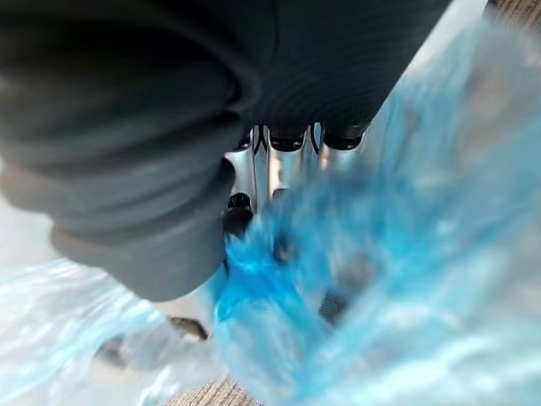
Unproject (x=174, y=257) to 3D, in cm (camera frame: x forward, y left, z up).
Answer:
(9.1, 3.4, -1.9)

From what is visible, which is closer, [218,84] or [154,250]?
[218,84]

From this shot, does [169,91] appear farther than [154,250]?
No

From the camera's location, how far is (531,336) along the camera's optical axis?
6.37 inches

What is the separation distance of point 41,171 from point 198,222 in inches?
1.87

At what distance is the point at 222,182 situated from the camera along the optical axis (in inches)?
3.31

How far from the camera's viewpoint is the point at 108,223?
0.072 meters

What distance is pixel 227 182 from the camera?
8.4 centimetres

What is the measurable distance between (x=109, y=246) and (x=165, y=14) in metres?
0.056

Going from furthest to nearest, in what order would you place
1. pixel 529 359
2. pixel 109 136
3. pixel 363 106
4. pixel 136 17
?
1. pixel 529 359
2. pixel 363 106
3. pixel 109 136
4. pixel 136 17

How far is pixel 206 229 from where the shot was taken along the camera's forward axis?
0.301 ft

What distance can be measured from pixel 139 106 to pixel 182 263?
6.0cm

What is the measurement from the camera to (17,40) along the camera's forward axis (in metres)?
0.035

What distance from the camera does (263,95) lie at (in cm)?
6.3

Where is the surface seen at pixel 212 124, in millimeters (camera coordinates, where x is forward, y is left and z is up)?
(62, 14, 19)

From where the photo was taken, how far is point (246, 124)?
0.072 meters

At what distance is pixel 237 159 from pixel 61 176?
0.065 m

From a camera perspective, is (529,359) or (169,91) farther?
(529,359)

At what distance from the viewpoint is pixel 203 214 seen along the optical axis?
0.090 m

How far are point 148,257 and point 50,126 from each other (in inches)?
1.88

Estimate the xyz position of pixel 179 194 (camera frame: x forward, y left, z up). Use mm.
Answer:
(90, 32, 3)

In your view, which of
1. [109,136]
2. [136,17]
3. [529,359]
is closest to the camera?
[136,17]
